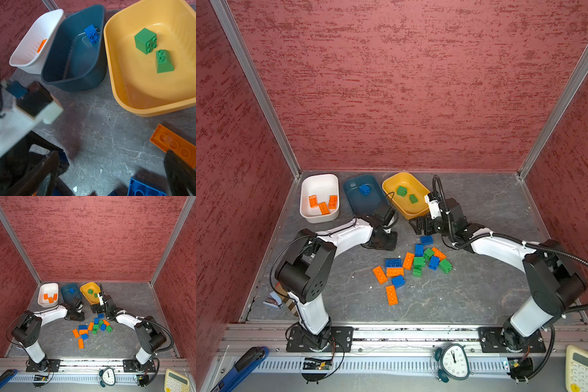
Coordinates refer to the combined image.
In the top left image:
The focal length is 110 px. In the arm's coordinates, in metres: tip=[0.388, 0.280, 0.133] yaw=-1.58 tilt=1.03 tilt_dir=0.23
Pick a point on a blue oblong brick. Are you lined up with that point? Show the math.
Blue oblong brick: pixel (143, 188)
Where the gripper would land, going straight down: (134, 159)
Gap right in the picture: about 0.012 m
Gap up in the picture: about -0.034 m
Picture right, in the arm's axes = (cos(yaw), sin(yaw)) = (cos(-1.58), sin(-1.58)) = (-0.009, -1.000)
Picture up, in the arm's axes = (-sin(yaw), cos(yaw)) = (1.000, -0.009)
Move = gap right * picture right + gap up * picture up = 0.012 * (-0.009, -1.000) + (-0.034) * (1.000, -0.009) = (-0.034, -0.012) m
New position = tip + move = (0.388, 0.280) + (-0.034, -0.012) = (0.354, 0.268) m
Distance to move = sqrt((-0.034)^2 + (-0.012)^2) = 0.036 m
Lined up (within 0.02 m)? 0.036 >= 0.02, so no
